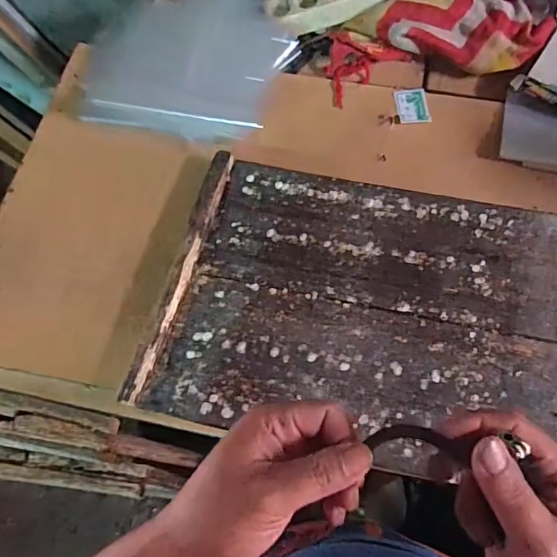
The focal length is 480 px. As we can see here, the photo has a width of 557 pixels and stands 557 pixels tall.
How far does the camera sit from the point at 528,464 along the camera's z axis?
243 mm

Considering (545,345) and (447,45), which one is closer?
(545,345)

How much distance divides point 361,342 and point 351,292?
0.065 m

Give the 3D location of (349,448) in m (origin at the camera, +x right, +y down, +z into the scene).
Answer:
(0.041, 0.094, 0.260)

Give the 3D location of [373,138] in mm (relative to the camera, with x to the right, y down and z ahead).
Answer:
(143, -206, 686)

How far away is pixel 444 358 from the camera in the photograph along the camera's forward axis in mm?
529

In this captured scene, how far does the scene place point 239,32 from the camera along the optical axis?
0.751 metres

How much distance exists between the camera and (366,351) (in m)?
0.548

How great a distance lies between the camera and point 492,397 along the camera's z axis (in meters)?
0.506

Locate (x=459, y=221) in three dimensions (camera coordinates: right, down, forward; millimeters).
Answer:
(237, -74, 589)

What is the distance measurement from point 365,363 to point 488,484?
1.014 ft

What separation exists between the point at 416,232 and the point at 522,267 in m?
0.138

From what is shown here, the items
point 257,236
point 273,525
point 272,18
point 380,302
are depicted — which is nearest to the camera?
point 273,525

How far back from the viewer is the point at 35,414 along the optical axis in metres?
0.629

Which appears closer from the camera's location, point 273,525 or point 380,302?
point 273,525

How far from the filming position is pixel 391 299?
568mm

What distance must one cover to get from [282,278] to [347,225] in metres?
0.111

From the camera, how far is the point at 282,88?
0.724 metres

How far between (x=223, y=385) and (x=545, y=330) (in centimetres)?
38.3

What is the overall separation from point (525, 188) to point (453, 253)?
0.501 feet

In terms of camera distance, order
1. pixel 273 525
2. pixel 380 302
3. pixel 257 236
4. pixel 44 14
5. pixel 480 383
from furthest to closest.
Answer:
pixel 44 14 → pixel 257 236 → pixel 380 302 → pixel 480 383 → pixel 273 525

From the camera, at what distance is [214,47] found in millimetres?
751

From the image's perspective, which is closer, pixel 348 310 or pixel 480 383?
pixel 480 383
